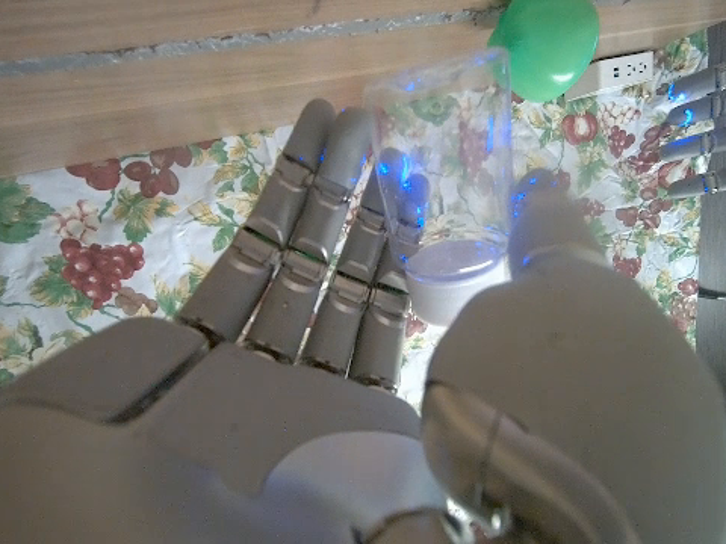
**Question:** How long would a straight line from point x=723, y=203 to point x=710, y=263 be? (Unit: cm) Format: JSON
**Answer:** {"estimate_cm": 26.6}

**Question:** For this photo, is point x=710, y=263 or the ball located at x=549, y=38 closer to the camera? Format: JSON
**Answer:** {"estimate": "ball located at x=549, y=38"}

**Question:** Point x=723, y=203 is how far from the camera? (Unit: cm) Format: JSON
**Answer:** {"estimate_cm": 143.7}

**Question:** Compute the depth of point x=44, y=145 in camera coordinates. (Unit: cm) Format: JSON
**Answer:** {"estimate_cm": 31.6}

**Question:** From where this photo was taken, how far away is point x=628, y=88? (Unit: cm) Format: JSON
**Answer:** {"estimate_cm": 66.7}

**Question:** What's the z-distance of point x=73, y=126 from the camera? (Unit: cm) Format: JSON
**Answer:** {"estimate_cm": 28.6}

